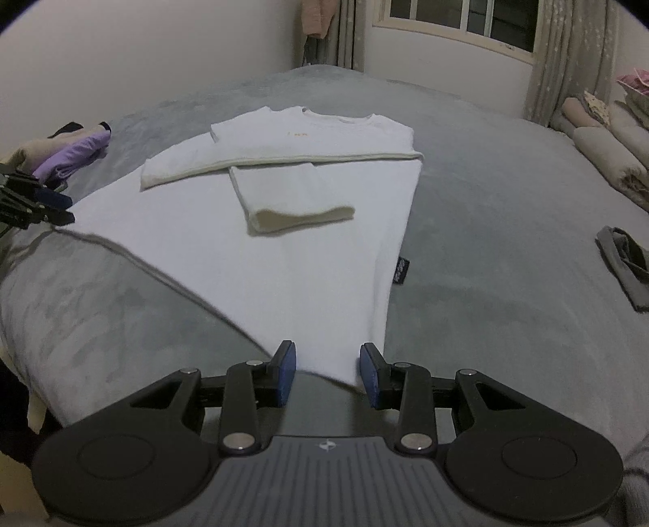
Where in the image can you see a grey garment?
[627, 266]

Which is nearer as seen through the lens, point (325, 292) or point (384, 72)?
point (325, 292)

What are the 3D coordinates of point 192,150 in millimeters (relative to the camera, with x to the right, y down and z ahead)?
(-193, -186, 375)

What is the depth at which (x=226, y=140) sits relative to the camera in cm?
39.7

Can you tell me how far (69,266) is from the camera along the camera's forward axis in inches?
7.35

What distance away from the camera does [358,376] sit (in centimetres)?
14.7

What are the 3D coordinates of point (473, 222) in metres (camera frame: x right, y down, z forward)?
(0.146, -0.057, 0.273)

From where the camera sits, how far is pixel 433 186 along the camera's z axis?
12.72 inches

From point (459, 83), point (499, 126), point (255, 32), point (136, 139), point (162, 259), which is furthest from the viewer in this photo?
point (459, 83)

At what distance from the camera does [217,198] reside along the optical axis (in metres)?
0.27

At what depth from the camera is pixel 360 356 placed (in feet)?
0.47

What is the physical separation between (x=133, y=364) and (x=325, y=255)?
0.470ft

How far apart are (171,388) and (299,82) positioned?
1.16 m

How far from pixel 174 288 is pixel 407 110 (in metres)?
0.72

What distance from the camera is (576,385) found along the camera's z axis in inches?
5.53

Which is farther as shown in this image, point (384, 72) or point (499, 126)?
point (384, 72)

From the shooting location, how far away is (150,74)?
1.10 m

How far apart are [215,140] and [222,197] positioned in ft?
0.68
